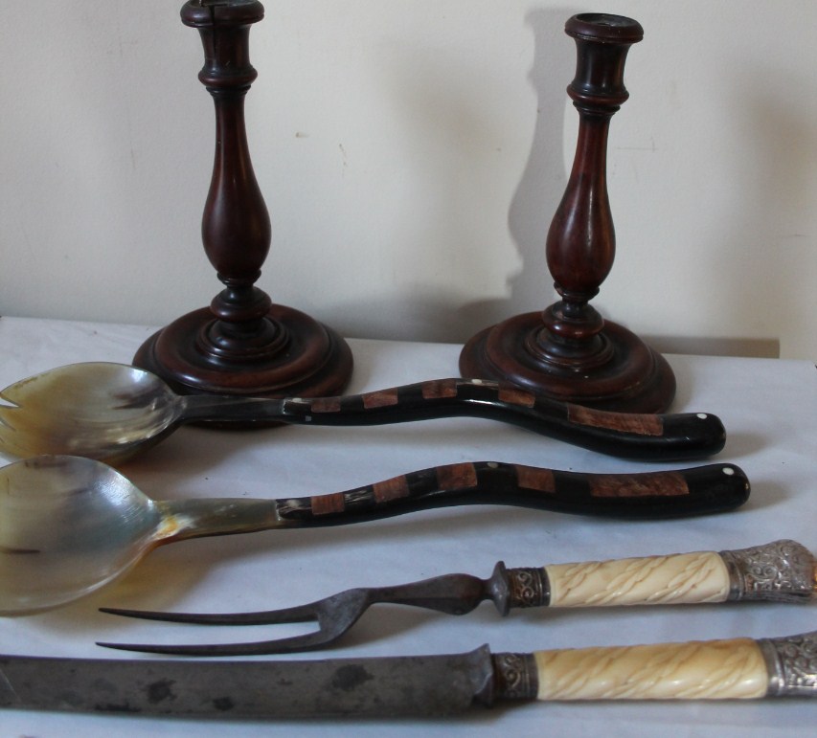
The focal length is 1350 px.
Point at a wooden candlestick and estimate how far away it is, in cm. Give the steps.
Position in the image: (580, 263)
Opposite edges: (569, 401), (601, 16)
Size in the image = √((601 - 569)² + (401 - 16)²) = 386 px
Physical size ≈ 18.4 cm
Depth = focal length × physical size / size in the image = 1350 × 18.4 / 386 = 64.4 cm
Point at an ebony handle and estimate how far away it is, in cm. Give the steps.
Position in the image: (487, 406)
Opposite edges: (188, 398), (724, 433)
Size in the image = √((724 - 188)² + (433 - 398)²) = 537 px
Physical size ≈ 24.5 cm
Depth = focal length × physical size / size in the image = 1350 × 24.5 / 537 = 61.6 cm
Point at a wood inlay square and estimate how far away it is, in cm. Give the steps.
Position in the image: (640, 485)
Opposite edges: (590, 486), (688, 486)
Size in the image = 688 - 590 = 98 px
Physical size ≈ 4.2 cm
Depth = focal length × physical size / size in the image = 1350 × 4.2 / 98 = 57.9 cm
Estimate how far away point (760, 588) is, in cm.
53.3
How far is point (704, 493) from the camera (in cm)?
57.9
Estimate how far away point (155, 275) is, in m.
0.75
